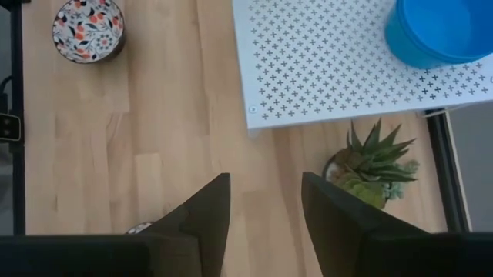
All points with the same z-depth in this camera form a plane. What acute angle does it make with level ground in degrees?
6

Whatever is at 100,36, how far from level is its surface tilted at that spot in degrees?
9

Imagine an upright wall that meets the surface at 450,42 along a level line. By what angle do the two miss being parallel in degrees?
71

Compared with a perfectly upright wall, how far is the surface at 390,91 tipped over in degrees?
88

